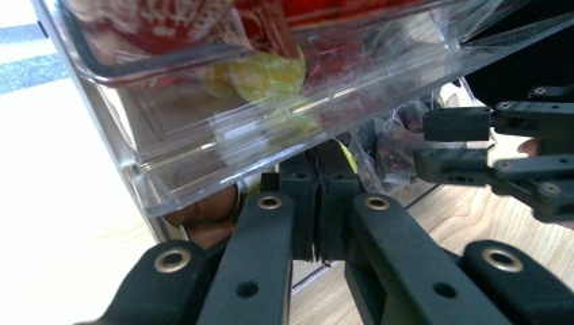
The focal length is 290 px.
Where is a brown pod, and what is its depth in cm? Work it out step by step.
Position in the image: (211, 209)
Edge pixels: (175, 226), (237, 197)
Size in pixels = sqrt((237 - 175)^2 + (226 - 197)^2) = 68 px
Actual size ≈ 3.9 cm
Distance = focal length * actual size / size in pixels = 290 * 3.9 / 68 = 16.6 cm
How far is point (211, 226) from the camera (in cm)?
16.3
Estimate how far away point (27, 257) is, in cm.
21.5
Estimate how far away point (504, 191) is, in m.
0.156
